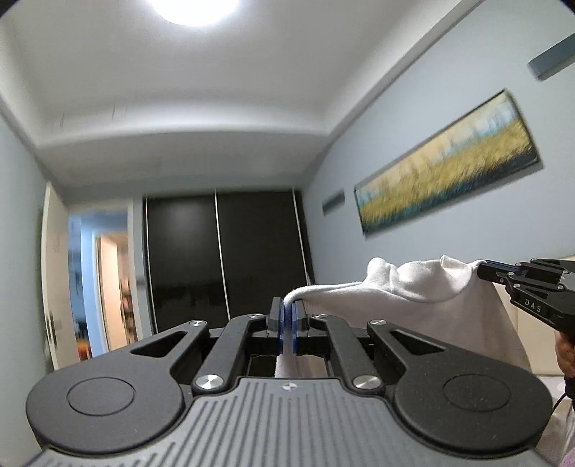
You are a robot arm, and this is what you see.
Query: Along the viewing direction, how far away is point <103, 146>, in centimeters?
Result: Approx. 164.4 centimeters
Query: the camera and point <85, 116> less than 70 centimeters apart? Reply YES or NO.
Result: NO
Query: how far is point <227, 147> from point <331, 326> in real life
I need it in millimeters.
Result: Approx. 2241 millimeters
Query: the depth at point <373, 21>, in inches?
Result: Approx. 51.4 inches
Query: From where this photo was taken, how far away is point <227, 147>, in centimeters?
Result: Approx. 211.3 centimeters
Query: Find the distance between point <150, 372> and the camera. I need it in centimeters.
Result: Approx. 6.0 centimeters
